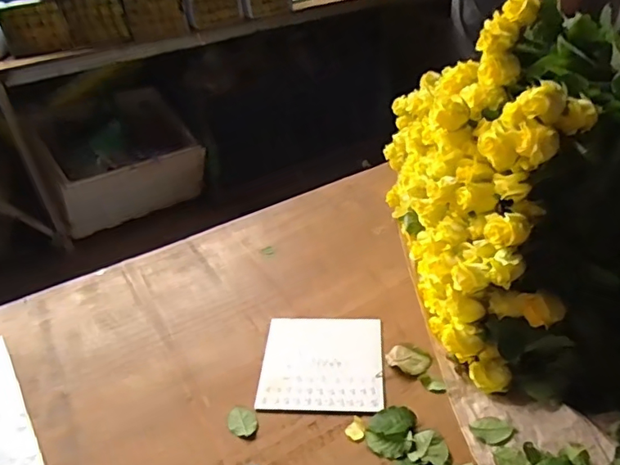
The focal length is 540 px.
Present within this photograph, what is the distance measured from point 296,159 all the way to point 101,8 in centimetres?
99.1

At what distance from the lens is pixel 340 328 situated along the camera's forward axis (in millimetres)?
767

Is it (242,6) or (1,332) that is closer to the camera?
(1,332)

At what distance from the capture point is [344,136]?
2.501m

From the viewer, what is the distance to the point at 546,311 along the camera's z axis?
2.023 feet

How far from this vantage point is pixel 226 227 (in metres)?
1.009

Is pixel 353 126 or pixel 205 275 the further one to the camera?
pixel 353 126

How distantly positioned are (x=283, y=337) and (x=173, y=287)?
0.718ft

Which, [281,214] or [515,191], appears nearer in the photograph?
[515,191]

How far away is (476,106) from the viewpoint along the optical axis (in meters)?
0.702

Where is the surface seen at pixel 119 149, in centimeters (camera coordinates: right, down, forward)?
(-73.3, -31.9, 206.9)

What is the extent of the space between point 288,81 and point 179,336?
1.718 meters

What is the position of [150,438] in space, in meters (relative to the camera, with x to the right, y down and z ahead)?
(-0.188, 0.243, 0.636)

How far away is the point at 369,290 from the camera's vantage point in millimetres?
848

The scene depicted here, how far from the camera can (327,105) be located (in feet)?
7.936

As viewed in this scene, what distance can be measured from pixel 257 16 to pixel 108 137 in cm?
71.8

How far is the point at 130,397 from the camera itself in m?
0.687

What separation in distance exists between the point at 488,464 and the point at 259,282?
43.4 centimetres

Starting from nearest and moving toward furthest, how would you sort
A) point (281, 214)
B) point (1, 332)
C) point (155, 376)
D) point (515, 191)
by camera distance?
point (515, 191)
point (155, 376)
point (1, 332)
point (281, 214)

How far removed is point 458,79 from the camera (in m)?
0.795

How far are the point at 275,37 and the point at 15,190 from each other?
45.42 inches

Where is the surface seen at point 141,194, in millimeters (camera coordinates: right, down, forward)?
(-666, -151, 2134)

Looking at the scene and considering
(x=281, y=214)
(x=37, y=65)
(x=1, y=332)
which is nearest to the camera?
(x=1, y=332)
